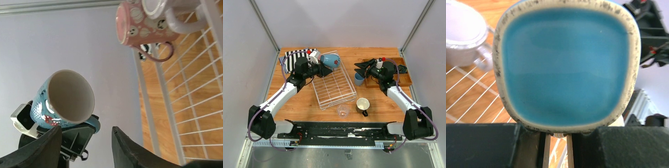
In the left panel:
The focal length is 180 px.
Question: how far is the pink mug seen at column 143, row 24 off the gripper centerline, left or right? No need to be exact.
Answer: 10 centimeters to the right

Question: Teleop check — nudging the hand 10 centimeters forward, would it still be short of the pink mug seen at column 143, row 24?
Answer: Yes

